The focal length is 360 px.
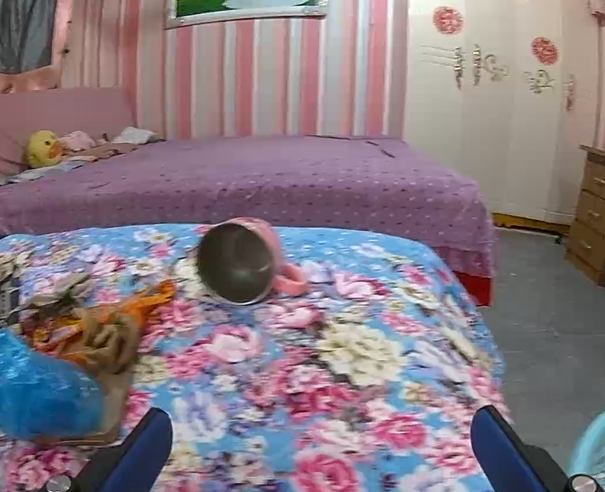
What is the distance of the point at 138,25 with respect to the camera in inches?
100.16

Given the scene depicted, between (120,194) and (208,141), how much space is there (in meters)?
1.29

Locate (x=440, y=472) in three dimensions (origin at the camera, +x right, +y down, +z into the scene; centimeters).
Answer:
(7.4, 11.9, 15.5)

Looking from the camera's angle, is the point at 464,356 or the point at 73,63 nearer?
the point at 464,356

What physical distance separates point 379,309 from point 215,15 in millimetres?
3086

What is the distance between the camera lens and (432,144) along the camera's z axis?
2.22m

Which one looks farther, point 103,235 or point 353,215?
point 353,215

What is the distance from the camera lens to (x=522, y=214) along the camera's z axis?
231.1 cm

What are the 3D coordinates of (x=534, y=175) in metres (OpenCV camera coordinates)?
(1.644, -0.573, 2.205)

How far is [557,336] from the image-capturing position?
3.574 feet

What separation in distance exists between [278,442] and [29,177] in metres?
1.85

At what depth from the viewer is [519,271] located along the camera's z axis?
64.44 inches

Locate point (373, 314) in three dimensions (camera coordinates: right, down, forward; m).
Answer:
(0.060, 0.057, 0.297)

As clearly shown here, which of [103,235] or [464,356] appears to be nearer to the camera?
[464,356]

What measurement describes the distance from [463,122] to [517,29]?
2.862 ft

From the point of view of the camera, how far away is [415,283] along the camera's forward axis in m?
0.36

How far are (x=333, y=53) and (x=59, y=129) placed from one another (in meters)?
2.07

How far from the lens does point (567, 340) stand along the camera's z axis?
41.68 inches

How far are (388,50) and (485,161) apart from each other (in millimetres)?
1191

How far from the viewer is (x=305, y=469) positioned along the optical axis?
0.16 m

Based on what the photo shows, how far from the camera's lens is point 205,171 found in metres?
1.15

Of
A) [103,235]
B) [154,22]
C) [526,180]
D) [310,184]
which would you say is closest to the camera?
[103,235]

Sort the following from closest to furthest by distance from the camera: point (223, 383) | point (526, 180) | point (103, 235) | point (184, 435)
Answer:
point (184, 435) → point (223, 383) → point (103, 235) → point (526, 180)
